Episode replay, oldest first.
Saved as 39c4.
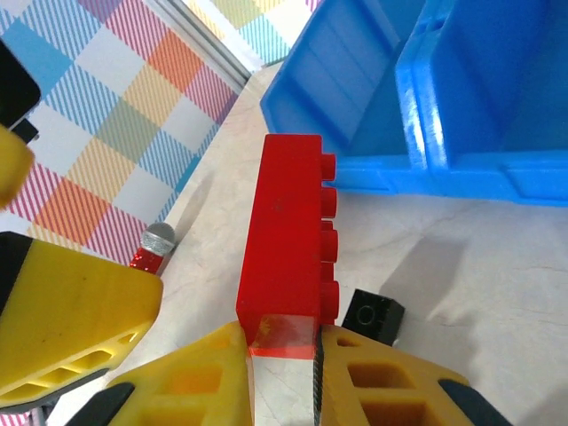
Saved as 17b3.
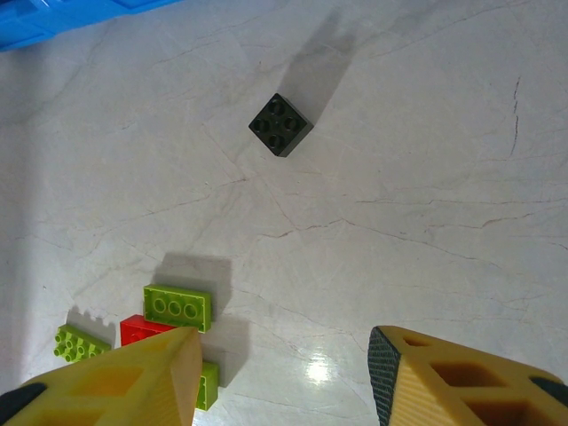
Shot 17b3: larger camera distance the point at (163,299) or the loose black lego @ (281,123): the point at (163,299)
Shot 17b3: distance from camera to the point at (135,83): 30.3 cm
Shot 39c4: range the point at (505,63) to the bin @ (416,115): 9.0 cm
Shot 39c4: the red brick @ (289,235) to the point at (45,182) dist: 61.6 cm
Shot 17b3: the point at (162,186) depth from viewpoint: 30.4 cm
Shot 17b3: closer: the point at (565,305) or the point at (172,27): the point at (565,305)
